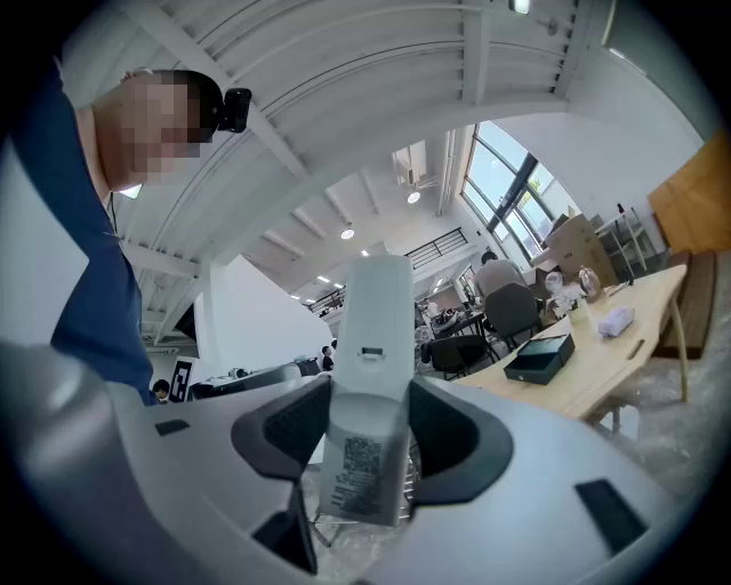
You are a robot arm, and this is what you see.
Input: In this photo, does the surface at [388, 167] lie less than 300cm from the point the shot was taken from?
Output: No
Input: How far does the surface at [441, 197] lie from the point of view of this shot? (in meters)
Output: 6.039m
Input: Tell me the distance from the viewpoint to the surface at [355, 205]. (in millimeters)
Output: 6555mm
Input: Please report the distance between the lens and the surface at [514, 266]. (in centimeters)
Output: 132.0cm
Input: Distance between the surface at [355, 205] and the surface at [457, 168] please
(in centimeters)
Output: 400.3cm
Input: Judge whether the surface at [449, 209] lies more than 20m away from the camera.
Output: No
